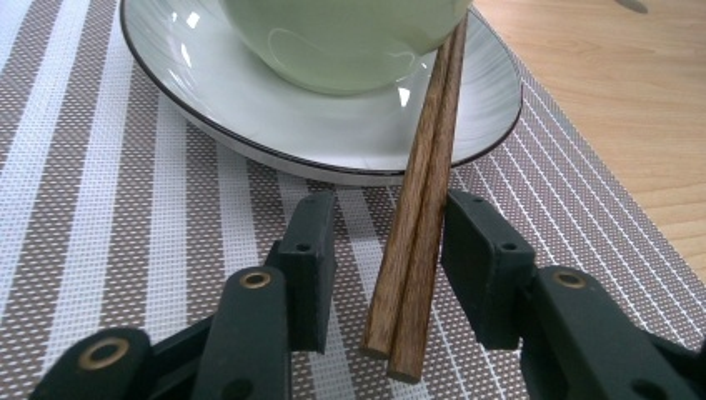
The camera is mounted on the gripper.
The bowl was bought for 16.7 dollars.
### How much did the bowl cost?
The bowl cost 16.7 dollars.

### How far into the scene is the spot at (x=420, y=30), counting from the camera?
That's 5.2in.

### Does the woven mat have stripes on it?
Yes, the woven mat has stripes.

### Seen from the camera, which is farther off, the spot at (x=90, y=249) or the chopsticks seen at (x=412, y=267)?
The more distant is the spot at (x=90, y=249).

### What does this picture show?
Dark gripper fingers are on either side of a pair of brown wooden chopsticks that lean on a white plate holding a light green bowl.

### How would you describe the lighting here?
Bright, with shiny reflections

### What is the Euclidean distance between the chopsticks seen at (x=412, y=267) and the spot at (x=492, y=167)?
That's roughly 4.7in.

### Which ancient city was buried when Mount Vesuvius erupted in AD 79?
Pompeii

